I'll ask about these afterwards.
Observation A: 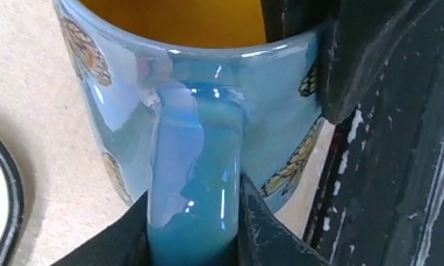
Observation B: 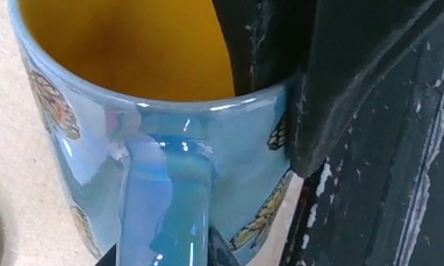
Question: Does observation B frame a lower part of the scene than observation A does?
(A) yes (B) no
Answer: B

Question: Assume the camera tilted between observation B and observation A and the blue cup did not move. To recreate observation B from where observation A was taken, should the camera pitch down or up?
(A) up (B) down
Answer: A

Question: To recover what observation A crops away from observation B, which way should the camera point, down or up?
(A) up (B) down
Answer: A

